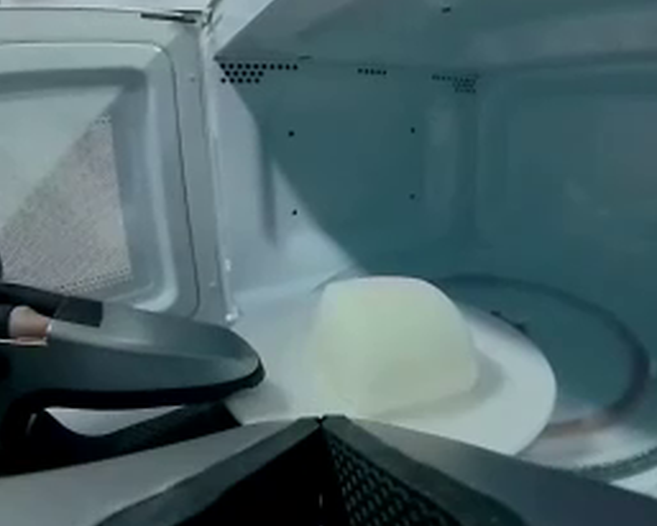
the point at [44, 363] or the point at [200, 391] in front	The point at [44, 363]
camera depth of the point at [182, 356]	5 in
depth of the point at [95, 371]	4 in
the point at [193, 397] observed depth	5 in
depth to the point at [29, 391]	4 in
